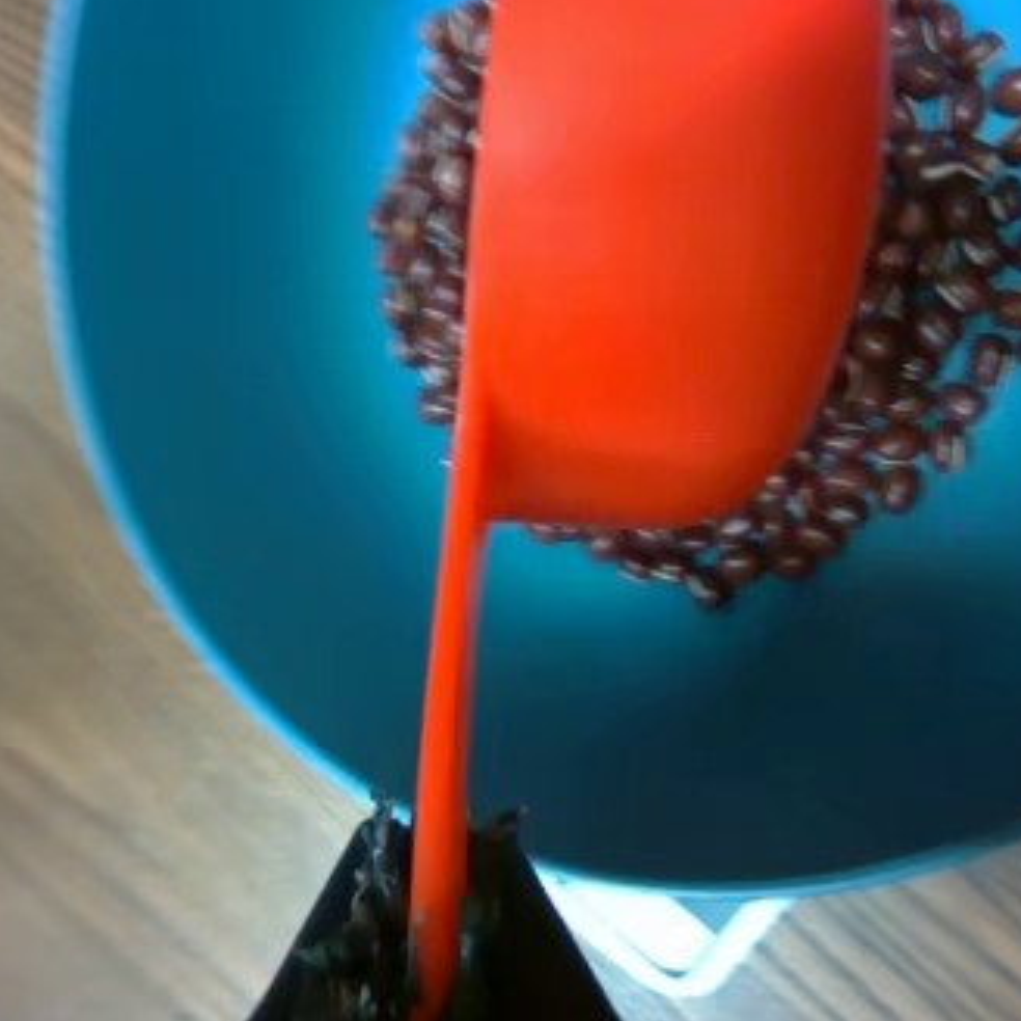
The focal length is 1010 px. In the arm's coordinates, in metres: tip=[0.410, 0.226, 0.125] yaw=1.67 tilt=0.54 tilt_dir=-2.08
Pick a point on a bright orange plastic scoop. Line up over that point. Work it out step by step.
Bright orange plastic scoop: pixel (677, 178)
Where the gripper would land: (646, 693)
Error right in the picture ≈ 0.016 m
Error up in the picture ≈ 0.064 m
Picture right, in the arm's axes = (cos(yaw), sin(yaw)) = (cos(1.67), sin(1.67)) = (-0.099, 0.995)
Picture up, in the arm's axes = (-sin(yaw), cos(yaw)) = (-0.995, -0.099)
Move = error right × picture right + error up × picture up = 0.016 × (-0.099, 0.995) + 0.064 × (-0.995, -0.099) = (-0.065, 0.010) m
New position = tip + move = (0.410, 0.226) + (-0.065, 0.010) = (0.345, 0.236) m
Length of the move = √((-0.065)² + 0.010²) = 0.066 m
Already lined up (within 0.02 m)? 0.066 ≥ 0.02, so no
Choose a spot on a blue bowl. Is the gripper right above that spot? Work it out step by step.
Blue bowl: pixel (823, 739)
Where the gripper would land: (646, 693)
Error right in the picture ≈ 0.026 m
Error up in the picture ≈ 0.000 m
Picture right, in the arm's axes = (cos(yaw), sin(yaw)) = (cos(1.67), sin(1.67)) = (-0.099, 0.995)
Picture up, in the arm's axes = (-sin(yaw), cos(yaw)) = (-0.995, -0.099)
Move = error right × picture right + error up × picture up = 0.026 × (-0.099, 0.995) + 0.000 × (-0.995, -0.099) = (-0.003, 0.026) m
New position = tip + move = (0.410, 0.226) + (-0.003, 0.026) = (0.407, 0.252) m
Length of the move = √((-0.003)² + 0.026²) = 0.026 m
Lined up (within 0.02 m)? 0.026 ≥ 0.02, so no
